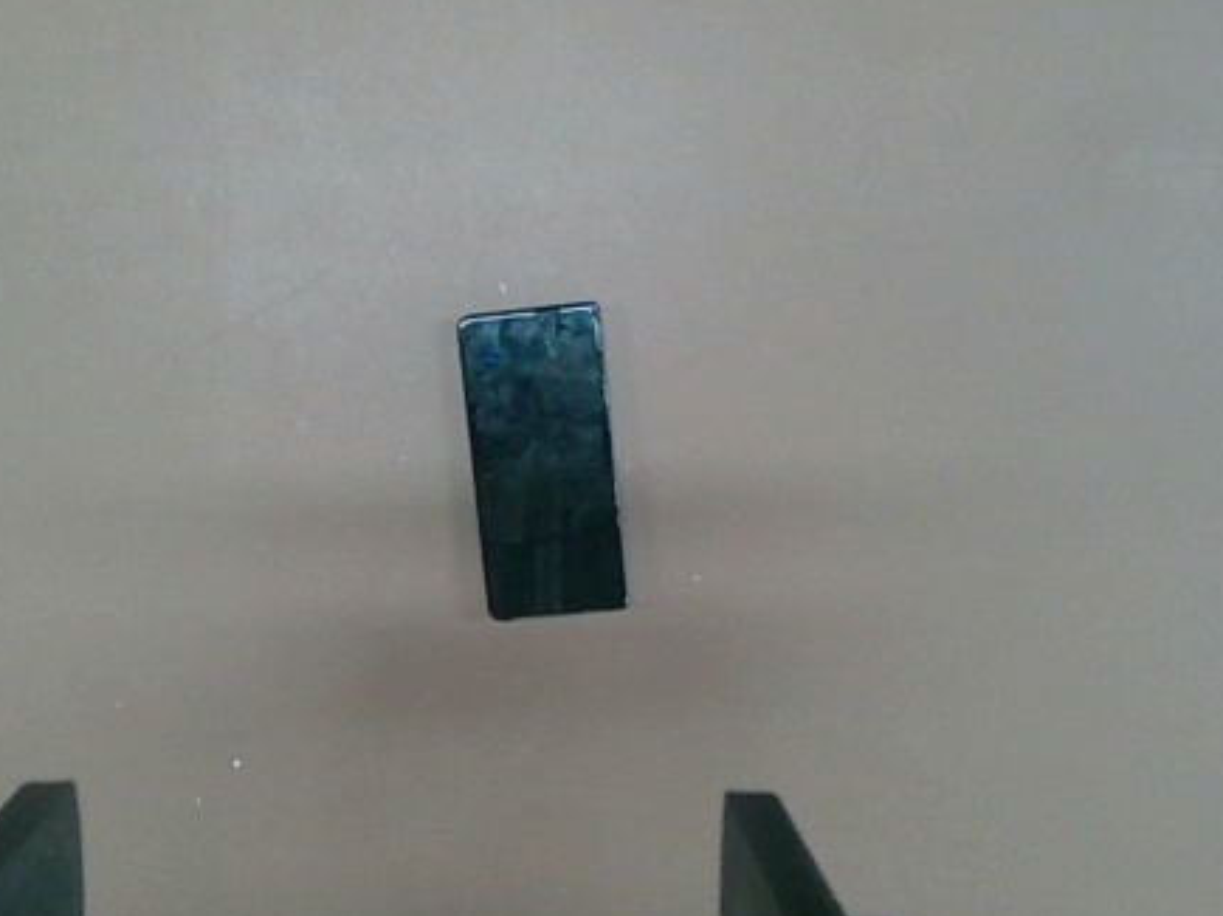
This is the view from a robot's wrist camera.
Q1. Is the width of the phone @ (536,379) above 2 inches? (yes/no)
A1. Yes

